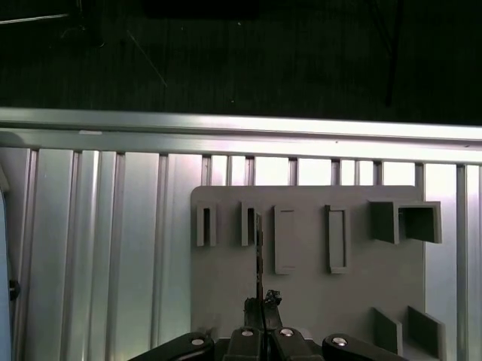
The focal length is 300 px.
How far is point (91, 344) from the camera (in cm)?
26.3
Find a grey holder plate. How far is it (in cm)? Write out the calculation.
Position in the image: (343, 246)
Opposite edges: (191, 273), (423, 273)
Apparent size = 423 − 191 = 232 px
Actual size ≈ 20.8 cm
Distance = focal length × actual size / apparent size = 300 × 20.8 / 232 = 26.9 cm
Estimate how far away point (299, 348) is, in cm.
9.8
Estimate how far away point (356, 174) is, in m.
0.275
